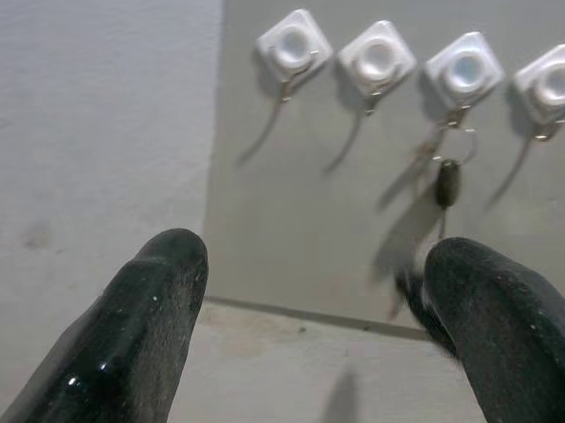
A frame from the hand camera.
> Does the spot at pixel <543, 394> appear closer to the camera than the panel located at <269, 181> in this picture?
Yes
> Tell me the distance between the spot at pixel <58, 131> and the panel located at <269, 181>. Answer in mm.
176 mm
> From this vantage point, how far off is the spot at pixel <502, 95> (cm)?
26.8 cm
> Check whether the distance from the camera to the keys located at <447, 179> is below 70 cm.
Yes
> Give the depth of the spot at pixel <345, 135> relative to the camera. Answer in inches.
11.4 in
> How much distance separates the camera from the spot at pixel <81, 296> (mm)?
348 mm
